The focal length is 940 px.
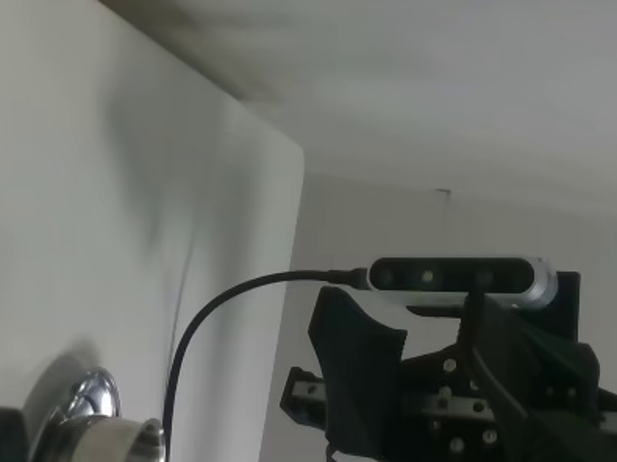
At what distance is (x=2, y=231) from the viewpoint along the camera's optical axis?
38.6cm

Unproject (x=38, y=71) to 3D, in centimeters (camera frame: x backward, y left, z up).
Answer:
(-39.5, 11.4, 6.8)

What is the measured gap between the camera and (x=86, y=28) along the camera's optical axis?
43.4 centimetres

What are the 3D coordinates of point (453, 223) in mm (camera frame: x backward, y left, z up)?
(-998, -151, 7)

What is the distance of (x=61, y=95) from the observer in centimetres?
42.0

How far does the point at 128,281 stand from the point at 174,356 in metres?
0.114

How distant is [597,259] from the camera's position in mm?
971

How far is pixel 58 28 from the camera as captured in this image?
0.408 meters

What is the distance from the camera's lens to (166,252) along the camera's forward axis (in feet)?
1.928

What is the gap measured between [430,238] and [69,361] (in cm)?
58.5

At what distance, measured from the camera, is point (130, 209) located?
0.520m

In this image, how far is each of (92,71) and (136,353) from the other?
0.630ft

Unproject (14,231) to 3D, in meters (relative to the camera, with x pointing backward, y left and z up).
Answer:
(-0.397, 0.125, 0.000)

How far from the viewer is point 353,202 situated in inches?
40.06

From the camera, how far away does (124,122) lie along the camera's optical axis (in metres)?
0.493

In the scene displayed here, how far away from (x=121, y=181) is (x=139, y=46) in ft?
0.240

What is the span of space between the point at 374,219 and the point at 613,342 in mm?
265
